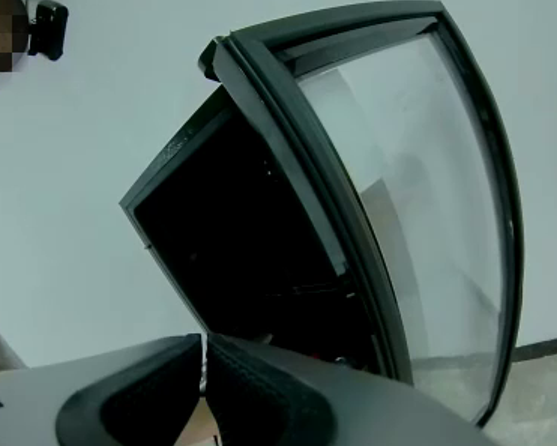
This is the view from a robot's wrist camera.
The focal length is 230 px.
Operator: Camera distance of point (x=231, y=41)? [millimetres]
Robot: 113 millimetres
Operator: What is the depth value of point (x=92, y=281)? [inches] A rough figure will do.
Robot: 27 inches
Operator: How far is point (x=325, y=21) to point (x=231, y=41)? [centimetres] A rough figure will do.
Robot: 8 centimetres
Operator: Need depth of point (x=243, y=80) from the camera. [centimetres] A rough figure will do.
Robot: 13 centimetres
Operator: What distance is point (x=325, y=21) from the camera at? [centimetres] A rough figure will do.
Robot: 14 centimetres
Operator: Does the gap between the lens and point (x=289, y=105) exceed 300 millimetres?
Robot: No
